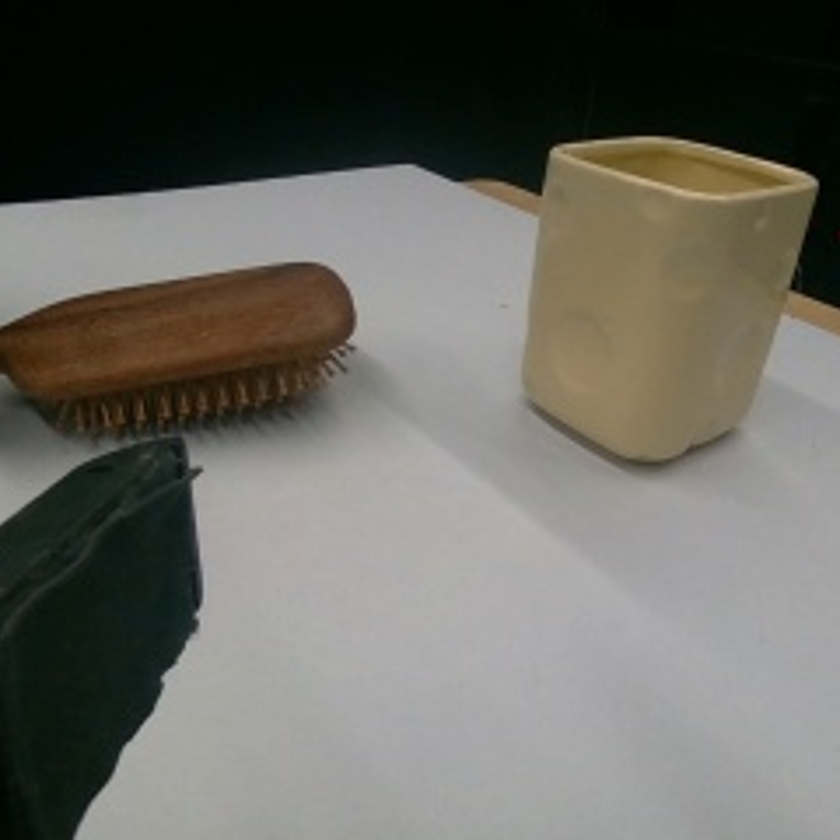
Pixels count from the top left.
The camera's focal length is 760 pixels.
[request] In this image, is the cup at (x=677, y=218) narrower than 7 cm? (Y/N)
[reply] N.
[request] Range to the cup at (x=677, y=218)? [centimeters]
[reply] 24.8 cm.
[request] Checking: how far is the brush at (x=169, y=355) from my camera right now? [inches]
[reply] 10.9 in.
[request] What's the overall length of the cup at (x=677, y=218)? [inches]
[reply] 5.4 in.
